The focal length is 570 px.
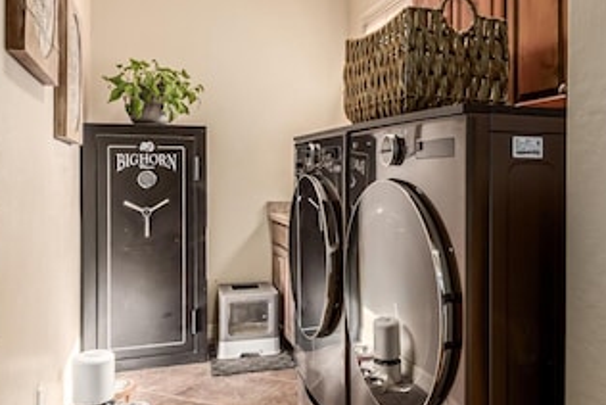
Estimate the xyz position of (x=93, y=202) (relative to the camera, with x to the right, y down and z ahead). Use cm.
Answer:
(-125, -1, 364)

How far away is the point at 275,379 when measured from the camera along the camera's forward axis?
11.6 ft

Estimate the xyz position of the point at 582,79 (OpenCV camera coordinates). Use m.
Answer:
(0.52, -0.23, 0.98)

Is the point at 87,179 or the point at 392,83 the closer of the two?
the point at 392,83

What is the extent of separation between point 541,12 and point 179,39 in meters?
3.12

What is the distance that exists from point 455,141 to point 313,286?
3.58 feet

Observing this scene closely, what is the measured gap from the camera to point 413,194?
124 centimetres

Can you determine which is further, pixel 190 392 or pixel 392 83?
pixel 190 392

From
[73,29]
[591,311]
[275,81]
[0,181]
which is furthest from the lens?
[275,81]

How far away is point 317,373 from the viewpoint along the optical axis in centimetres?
205

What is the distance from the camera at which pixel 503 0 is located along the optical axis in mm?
1794

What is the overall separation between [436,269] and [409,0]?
273 centimetres

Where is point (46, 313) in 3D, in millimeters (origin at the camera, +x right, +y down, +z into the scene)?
(-1016, 438, 2479)

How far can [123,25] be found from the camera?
4110 millimetres

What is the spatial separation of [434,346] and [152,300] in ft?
9.38

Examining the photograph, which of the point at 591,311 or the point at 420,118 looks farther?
the point at 420,118

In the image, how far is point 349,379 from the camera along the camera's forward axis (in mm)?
1736

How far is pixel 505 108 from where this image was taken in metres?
1.07

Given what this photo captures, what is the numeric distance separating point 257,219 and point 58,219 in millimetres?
1810

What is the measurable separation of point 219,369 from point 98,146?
1562mm

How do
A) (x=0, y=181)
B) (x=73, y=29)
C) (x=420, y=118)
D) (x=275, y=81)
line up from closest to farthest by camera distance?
(x=420, y=118) → (x=0, y=181) → (x=73, y=29) → (x=275, y=81)

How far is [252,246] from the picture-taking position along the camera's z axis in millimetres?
4391

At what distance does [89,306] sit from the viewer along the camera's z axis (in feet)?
12.0
